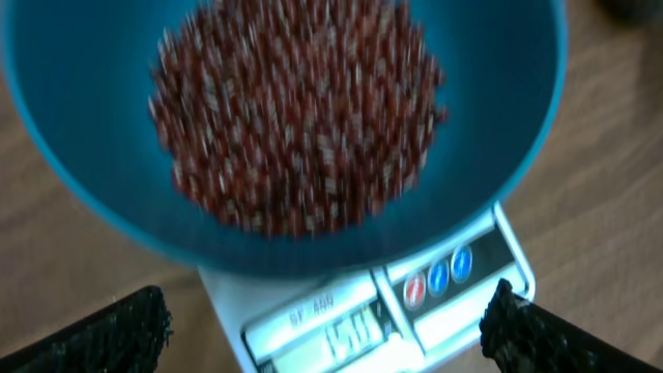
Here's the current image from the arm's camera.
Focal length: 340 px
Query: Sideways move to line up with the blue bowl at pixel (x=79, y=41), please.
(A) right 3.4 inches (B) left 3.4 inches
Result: B
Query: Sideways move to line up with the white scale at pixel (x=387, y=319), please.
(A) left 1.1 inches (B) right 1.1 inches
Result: B
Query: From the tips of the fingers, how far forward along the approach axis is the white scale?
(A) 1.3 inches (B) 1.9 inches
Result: B
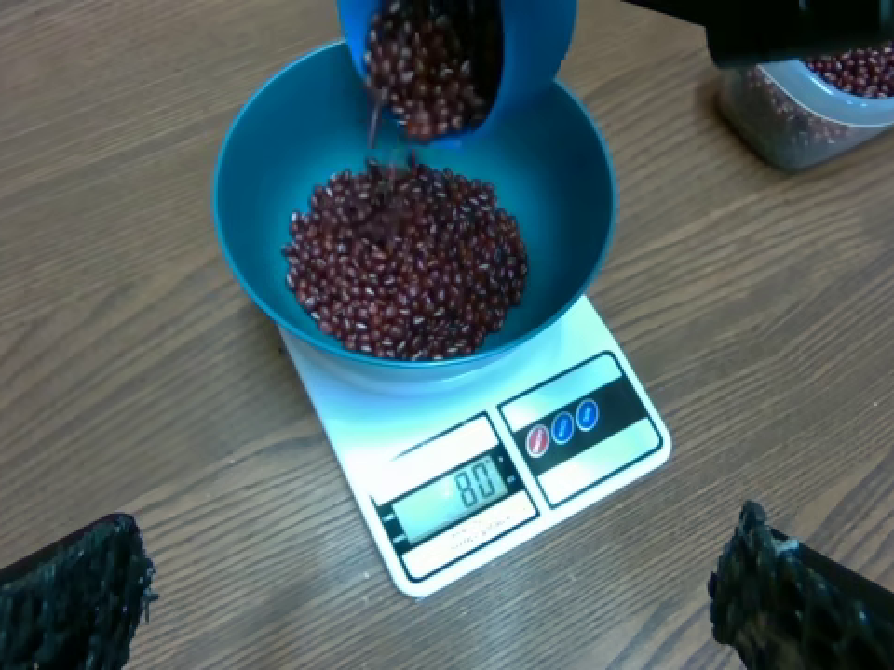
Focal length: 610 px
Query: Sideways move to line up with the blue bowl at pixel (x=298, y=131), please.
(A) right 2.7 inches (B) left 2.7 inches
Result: B
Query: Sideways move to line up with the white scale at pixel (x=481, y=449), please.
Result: Right 0.7 inches.
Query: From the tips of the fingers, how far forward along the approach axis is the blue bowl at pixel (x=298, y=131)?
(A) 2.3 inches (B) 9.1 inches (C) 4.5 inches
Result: B
